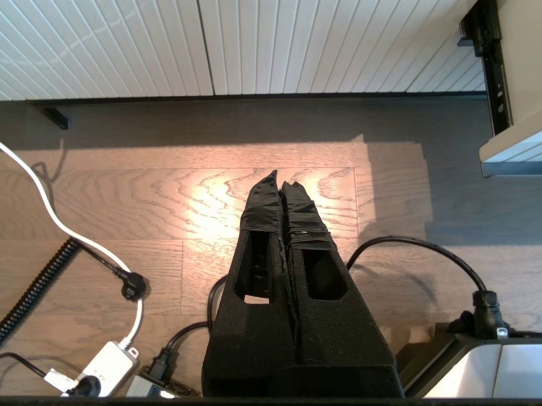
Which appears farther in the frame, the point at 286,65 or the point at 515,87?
the point at 286,65

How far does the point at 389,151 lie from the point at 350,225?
6.35 inches

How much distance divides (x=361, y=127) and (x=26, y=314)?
2.241 feet

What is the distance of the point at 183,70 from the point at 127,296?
35.6cm

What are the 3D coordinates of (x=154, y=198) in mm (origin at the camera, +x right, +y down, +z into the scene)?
(-208, -9, 645)

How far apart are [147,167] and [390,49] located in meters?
0.437

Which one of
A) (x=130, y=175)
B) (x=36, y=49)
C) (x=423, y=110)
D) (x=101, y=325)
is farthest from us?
(x=423, y=110)

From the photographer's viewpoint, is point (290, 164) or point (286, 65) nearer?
point (286, 65)

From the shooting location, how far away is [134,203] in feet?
2.098

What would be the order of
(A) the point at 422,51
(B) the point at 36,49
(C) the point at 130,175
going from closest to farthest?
(B) the point at 36,49 < (A) the point at 422,51 < (C) the point at 130,175

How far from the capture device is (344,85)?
1.834ft

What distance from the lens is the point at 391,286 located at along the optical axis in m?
0.642

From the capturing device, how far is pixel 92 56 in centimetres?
45.1

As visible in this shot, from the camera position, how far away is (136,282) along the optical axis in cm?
56.7

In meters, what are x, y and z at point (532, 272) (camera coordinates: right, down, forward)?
(0.449, 0.121, 0.662)

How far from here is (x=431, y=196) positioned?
2.246 ft

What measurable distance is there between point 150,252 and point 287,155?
0.302 meters

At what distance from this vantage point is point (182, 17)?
398mm

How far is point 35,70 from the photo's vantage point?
1.547 ft

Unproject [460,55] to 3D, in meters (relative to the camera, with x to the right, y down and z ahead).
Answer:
(0.248, -0.194, 0.500)

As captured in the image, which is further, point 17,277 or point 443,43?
point 17,277

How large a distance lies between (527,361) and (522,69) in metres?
0.307

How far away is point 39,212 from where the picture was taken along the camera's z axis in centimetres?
62.1
